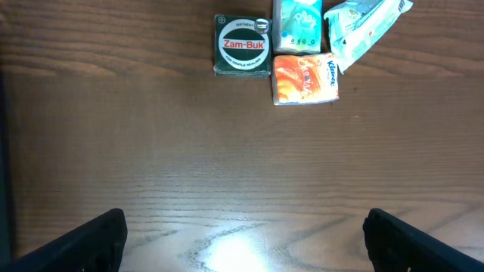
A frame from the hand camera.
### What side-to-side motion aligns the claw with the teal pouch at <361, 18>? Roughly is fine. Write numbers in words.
Thirteen centimetres to the right

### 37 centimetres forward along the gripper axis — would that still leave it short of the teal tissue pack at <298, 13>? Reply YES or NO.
NO

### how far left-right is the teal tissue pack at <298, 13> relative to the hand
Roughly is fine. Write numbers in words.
Six centimetres to the right

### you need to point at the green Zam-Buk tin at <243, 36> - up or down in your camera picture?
Up

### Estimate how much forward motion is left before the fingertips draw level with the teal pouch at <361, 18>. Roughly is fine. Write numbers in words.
Twenty-three centimetres

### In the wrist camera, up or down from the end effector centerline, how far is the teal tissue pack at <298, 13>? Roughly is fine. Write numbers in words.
Eight centimetres up

